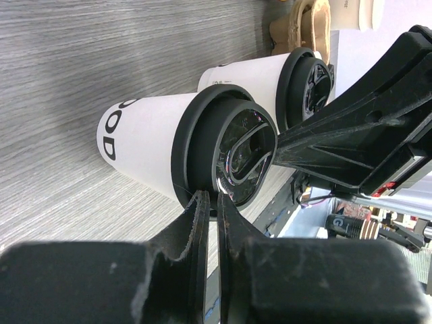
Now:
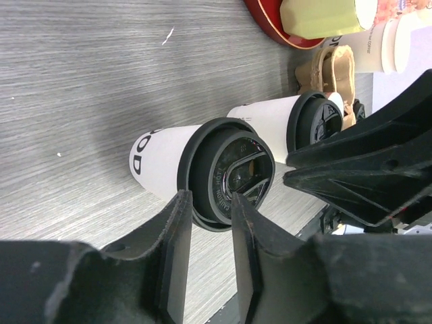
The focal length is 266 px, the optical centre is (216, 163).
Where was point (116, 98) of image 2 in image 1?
[60, 57]
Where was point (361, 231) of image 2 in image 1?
[327, 193]
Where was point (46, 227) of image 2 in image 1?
out of view
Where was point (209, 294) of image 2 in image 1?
hidden
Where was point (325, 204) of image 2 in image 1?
[296, 170]
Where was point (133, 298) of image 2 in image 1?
on the gripper
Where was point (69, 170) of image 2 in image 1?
[4, 158]
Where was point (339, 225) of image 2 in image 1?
[307, 189]
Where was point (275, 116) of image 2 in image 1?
[261, 79]
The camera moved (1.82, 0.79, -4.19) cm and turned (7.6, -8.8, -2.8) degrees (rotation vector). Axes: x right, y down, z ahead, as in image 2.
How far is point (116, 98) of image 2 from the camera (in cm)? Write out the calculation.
Same point in image 1: (60, 57)
Lens distortion: small
Corrected for the turn = (60, 57) rotated by (-7.6, 8.8, 2.8) degrees = (120, 96)
Parallax in x = 120 − 116 = 4 px, too small to triangulate
Depth ≈ 24.6 cm
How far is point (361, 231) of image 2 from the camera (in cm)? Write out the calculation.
Same point in image 1: (327, 193)
Lens distortion: small
Corrected for the turn = (327, 193) rotated by (-7.6, 8.8, 2.8) degrees = (380, 241)
Parallax in x = 380 − 361 = 19 px
Pixels from centre = 380 − 216 = 164 px
Depth = (focal length × move right − pixels from centre × move ahead) ÷ parallax = (266 × 1.82 − 164 × (-4.19)) ÷ 19 = (484.12 − (-687.16)) ÷ 19 = 1171.28 ÷ 19 = 61.6 cm
